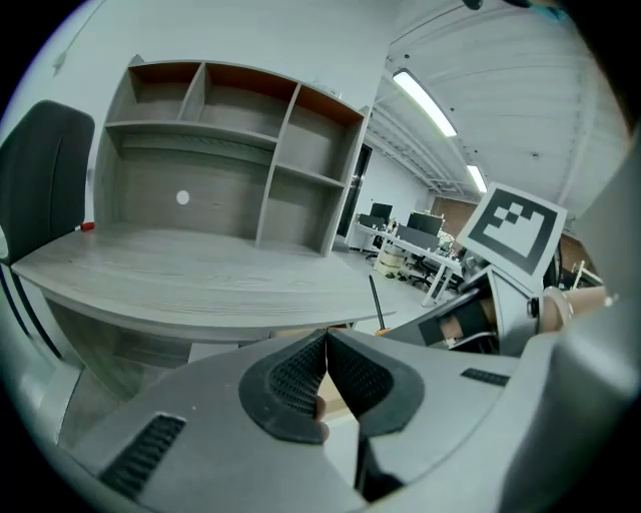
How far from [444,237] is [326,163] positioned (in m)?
3.331

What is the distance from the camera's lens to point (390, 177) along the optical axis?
11.863ft

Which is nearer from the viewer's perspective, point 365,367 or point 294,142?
point 365,367

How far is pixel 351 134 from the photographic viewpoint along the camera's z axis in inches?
19.65

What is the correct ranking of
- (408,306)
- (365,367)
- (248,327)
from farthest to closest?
(408,306), (248,327), (365,367)

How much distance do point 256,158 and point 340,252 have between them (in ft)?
10.504

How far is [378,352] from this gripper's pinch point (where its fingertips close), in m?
0.049

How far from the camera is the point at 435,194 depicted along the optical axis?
4333 mm

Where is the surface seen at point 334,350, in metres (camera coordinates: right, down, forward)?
(0.008, 0.065, 0.094)

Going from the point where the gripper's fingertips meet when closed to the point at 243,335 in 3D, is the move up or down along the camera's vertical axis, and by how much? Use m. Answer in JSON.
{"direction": "down", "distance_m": 0.063}

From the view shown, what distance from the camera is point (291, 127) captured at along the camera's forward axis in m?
0.464

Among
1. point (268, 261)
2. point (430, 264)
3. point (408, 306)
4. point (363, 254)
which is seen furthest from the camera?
point (363, 254)

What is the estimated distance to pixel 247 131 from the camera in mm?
329

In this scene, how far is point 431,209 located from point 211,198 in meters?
6.107

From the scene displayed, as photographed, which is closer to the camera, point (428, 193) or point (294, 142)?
point (294, 142)

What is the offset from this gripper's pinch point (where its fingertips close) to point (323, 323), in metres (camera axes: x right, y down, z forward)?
(-0.007, 0.064, 0.138)

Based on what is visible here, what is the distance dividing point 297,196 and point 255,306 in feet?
1.536

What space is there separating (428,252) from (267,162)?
2335 mm

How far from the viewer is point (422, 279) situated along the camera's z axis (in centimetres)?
287.9

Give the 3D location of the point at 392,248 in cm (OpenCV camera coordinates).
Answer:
(134.0, -11.6, 276.6)

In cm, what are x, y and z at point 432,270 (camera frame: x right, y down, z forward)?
(214.1, 29.5, 258.1)

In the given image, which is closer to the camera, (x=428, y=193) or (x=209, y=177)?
(x=209, y=177)

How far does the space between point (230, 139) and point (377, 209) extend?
3.263 meters

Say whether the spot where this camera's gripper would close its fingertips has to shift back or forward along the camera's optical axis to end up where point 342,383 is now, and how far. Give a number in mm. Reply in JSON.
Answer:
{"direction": "back", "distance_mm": 28}

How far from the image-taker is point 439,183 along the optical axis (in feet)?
12.423

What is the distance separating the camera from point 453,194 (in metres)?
3.812

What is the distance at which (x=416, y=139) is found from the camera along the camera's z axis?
7.582 feet
